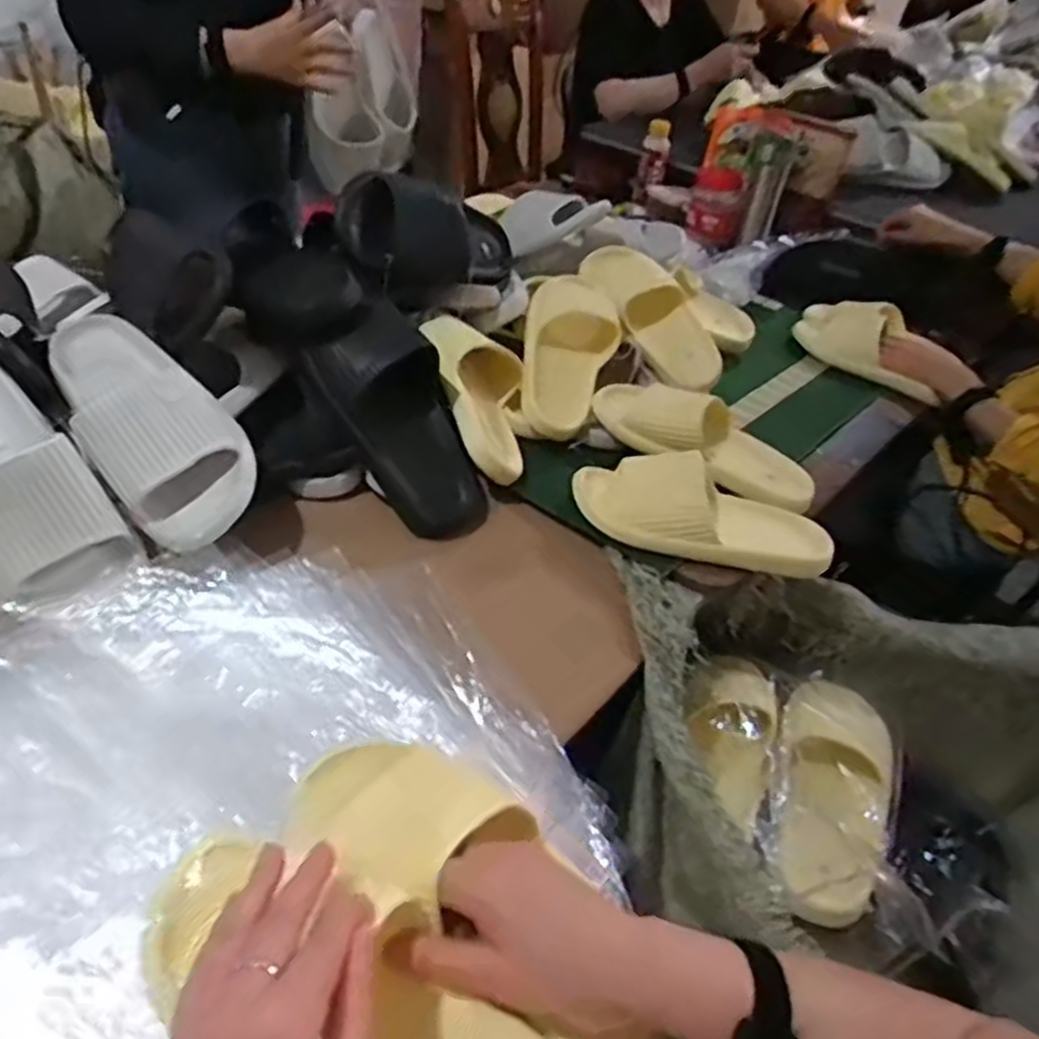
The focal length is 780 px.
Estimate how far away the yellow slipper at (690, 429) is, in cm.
90.4
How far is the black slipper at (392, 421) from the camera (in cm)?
79.9
